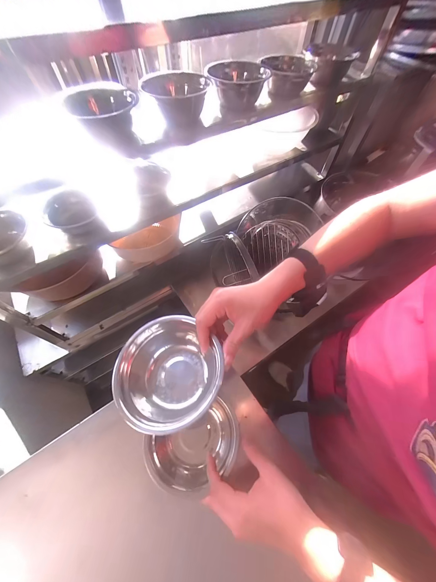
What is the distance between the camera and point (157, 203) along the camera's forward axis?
566 millimetres

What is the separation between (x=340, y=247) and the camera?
32.3cm

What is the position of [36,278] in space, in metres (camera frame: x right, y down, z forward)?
(-0.431, -0.029, 0.516)

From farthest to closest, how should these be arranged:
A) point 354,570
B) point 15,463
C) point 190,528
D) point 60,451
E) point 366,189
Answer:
point 366,189
point 15,463
point 190,528
point 60,451
point 354,570

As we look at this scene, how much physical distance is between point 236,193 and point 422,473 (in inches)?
35.06

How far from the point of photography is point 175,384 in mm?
338

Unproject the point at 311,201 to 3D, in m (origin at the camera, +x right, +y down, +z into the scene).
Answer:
(0.424, -0.409, 0.992)

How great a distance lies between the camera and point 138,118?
2.254ft

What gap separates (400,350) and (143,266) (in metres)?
0.643

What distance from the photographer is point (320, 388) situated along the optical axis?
352 millimetres

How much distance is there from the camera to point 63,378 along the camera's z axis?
33.22 inches

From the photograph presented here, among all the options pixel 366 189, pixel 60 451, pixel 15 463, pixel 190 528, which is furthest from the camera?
pixel 366 189

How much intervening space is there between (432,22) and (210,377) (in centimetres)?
129.5

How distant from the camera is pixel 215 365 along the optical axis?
0.311m

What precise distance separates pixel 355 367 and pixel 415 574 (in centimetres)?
24.2

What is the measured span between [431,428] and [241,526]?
0.252 metres

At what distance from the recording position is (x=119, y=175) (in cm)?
51.5

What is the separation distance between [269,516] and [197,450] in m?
0.159

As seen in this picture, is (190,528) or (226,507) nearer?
(226,507)

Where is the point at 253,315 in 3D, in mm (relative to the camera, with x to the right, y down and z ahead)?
(49, 34, 302)

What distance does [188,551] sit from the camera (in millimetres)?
443

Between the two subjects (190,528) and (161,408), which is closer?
(161,408)

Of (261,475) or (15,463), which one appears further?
(15,463)
